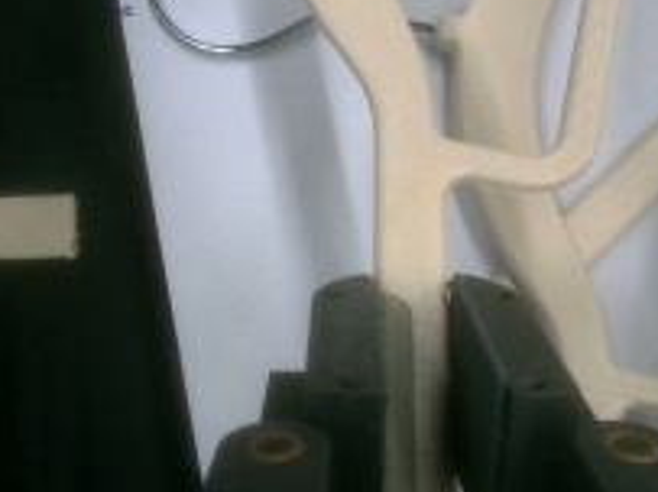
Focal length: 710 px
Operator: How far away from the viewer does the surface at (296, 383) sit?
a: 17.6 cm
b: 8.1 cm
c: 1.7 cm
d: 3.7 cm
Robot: b: 8.1 cm
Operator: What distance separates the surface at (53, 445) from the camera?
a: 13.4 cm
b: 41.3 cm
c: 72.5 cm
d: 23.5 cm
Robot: d: 23.5 cm
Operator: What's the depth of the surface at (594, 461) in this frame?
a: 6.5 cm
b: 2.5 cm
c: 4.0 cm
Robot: a: 6.5 cm
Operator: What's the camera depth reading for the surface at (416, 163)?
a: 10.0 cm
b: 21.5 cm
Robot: a: 10.0 cm
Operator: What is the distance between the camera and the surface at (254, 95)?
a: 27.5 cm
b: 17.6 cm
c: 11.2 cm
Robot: b: 17.6 cm
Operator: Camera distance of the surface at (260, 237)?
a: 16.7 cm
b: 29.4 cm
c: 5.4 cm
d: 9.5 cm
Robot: a: 16.7 cm
